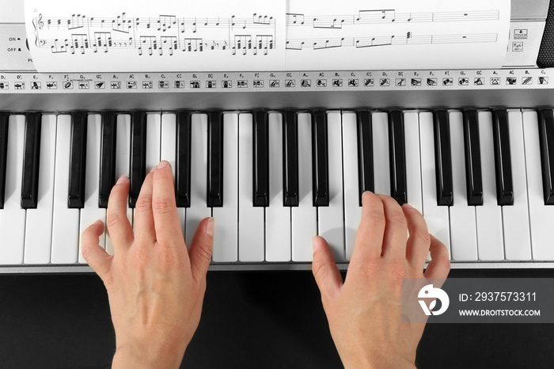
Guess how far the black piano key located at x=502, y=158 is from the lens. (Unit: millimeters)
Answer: around 546 millimeters
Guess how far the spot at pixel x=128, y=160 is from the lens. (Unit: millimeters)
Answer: around 548 millimeters
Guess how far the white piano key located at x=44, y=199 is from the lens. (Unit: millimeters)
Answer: around 542 millimeters
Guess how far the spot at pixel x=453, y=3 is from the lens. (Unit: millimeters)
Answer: around 505 millimeters
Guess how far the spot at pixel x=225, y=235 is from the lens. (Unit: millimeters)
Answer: around 542 millimeters
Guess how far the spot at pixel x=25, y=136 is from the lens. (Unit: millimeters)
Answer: around 547 millimeters
